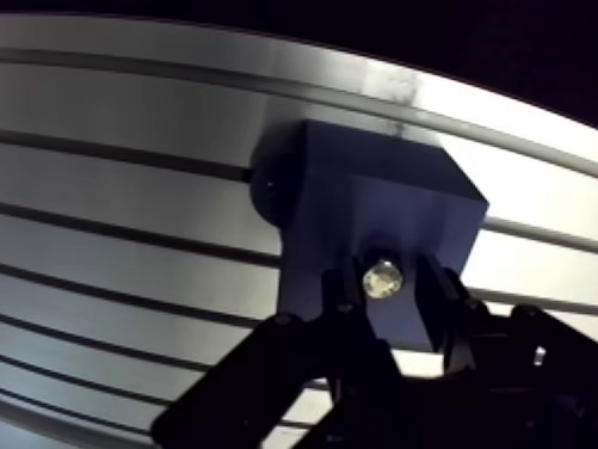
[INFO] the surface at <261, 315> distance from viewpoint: 0.286 meters.
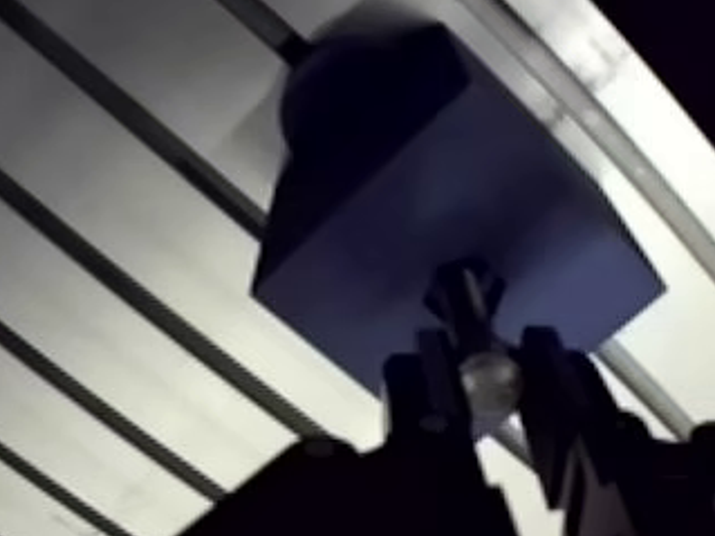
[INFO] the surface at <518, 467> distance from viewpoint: 0.324 meters.
